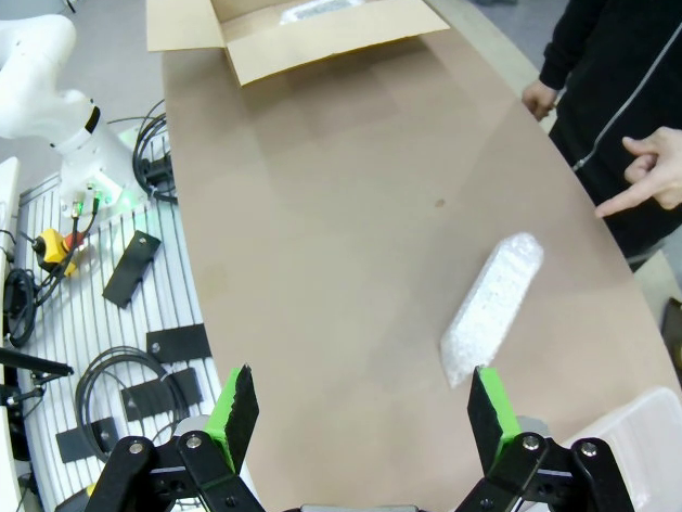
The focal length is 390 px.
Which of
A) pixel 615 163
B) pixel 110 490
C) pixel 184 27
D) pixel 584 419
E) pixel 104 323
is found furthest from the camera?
pixel 104 323

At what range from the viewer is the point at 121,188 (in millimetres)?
723

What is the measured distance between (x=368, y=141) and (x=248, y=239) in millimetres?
233

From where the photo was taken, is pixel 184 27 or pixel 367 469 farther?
pixel 184 27

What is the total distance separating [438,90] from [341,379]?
0.492 metres

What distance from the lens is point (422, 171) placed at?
0.559 meters

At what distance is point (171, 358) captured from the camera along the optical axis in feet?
1.982

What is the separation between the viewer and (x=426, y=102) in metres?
0.612

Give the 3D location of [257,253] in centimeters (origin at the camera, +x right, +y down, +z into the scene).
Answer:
(-11.3, -0.4, 52.5)

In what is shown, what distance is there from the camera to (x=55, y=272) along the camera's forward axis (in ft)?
2.128

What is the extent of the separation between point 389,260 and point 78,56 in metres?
3.100

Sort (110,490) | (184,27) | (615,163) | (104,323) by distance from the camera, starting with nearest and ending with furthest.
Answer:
(110,490) < (615,163) < (184,27) < (104,323)

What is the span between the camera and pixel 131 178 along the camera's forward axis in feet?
2.404

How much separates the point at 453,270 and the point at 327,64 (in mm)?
439

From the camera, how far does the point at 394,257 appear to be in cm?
51.0

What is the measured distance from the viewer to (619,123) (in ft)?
1.582

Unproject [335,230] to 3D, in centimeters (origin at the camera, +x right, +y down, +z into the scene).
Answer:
(-0.7, -3.4, 53.1)

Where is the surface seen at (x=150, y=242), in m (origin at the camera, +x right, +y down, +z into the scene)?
(-0.361, -0.027, 0.687)

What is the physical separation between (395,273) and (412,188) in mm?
132

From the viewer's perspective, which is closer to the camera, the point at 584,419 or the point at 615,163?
the point at 584,419

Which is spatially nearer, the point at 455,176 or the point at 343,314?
the point at 343,314

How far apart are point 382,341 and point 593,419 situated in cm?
30.5

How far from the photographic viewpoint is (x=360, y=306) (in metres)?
0.487
